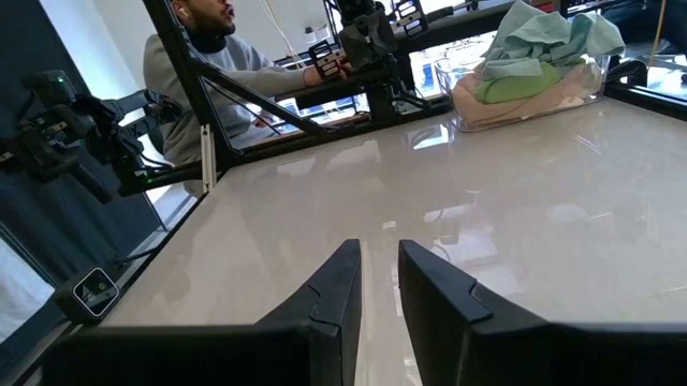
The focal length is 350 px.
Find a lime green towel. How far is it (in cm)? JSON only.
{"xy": [509, 89], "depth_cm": 56.1}
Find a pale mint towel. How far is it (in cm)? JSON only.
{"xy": [538, 36], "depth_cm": 56.0}
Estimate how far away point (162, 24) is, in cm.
63.9
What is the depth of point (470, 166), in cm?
48.0
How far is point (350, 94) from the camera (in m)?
0.73
